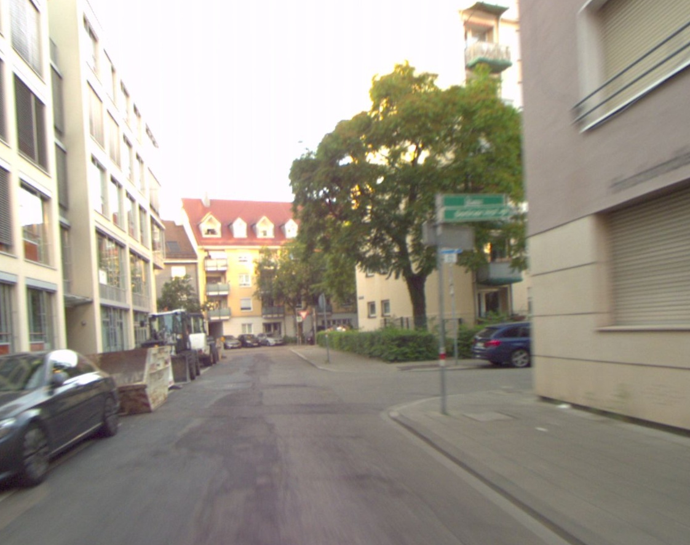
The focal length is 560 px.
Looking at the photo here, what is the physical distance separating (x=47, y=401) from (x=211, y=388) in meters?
9.62

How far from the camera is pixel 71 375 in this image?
7.03 metres

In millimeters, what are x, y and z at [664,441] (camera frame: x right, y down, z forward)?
(3545, 1968, 6835)

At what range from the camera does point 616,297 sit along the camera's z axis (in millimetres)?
8216

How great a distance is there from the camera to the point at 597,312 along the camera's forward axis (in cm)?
814

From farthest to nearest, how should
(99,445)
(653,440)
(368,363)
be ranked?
(368,363), (99,445), (653,440)

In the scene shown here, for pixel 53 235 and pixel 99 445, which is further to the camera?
pixel 53 235

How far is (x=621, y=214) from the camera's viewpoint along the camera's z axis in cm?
808

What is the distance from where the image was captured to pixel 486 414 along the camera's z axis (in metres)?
9.07

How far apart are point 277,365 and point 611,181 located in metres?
17.2

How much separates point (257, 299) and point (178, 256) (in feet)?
34.6

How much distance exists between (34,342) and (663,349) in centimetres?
1602

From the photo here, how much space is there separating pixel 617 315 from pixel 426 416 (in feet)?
10.0

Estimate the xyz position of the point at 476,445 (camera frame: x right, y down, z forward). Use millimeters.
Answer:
(1545, 2147, 7013)

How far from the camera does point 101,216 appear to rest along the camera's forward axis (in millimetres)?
23952

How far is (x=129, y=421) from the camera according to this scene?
10110mm

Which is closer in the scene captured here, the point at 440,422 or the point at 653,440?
the point at 653,440

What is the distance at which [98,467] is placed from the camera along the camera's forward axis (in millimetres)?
6330

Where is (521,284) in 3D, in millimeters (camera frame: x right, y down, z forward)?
(9083, 865, 32282)

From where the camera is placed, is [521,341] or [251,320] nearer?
[521,341]

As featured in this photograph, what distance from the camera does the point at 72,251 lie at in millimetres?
22751

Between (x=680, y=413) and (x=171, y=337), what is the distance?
14882 millimetres

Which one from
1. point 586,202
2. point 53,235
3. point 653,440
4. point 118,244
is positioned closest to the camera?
point 653,440
